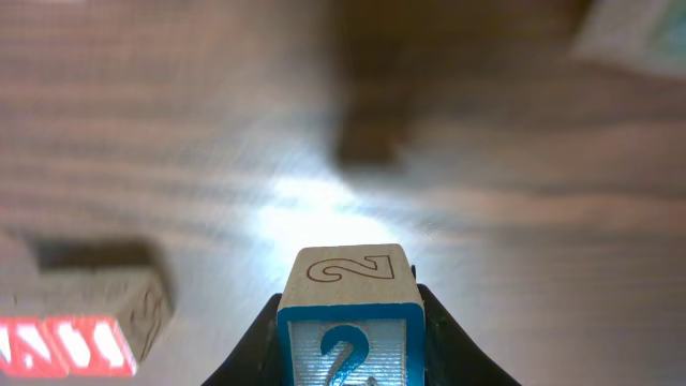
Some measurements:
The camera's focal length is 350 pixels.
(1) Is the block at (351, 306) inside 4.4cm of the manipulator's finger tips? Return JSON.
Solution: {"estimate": true}
